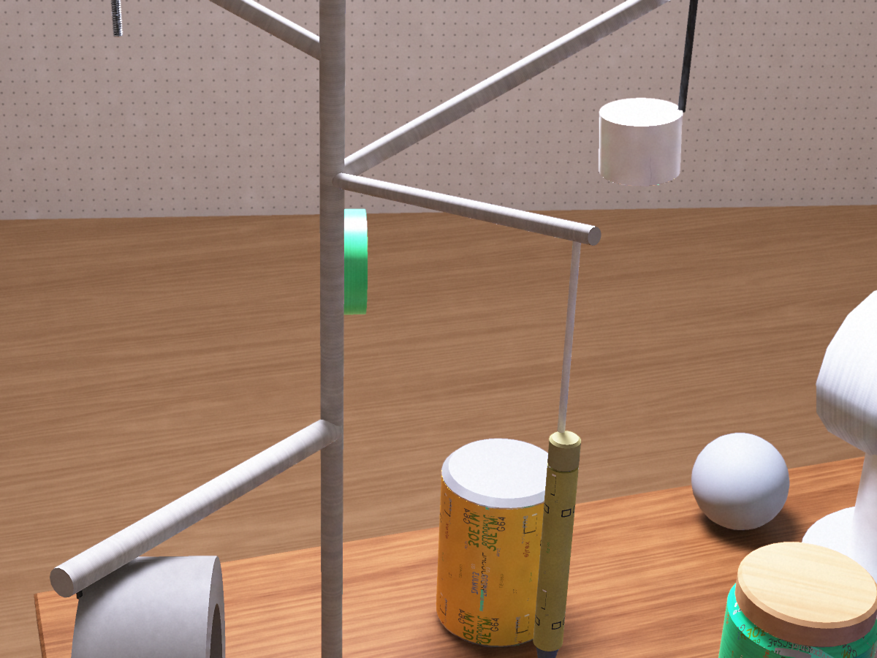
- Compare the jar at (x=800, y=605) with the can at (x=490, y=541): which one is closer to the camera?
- The jar
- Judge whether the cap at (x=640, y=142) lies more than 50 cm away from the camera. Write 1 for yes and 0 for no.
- 1
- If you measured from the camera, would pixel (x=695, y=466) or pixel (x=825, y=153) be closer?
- Pixel (x=695, y=466)
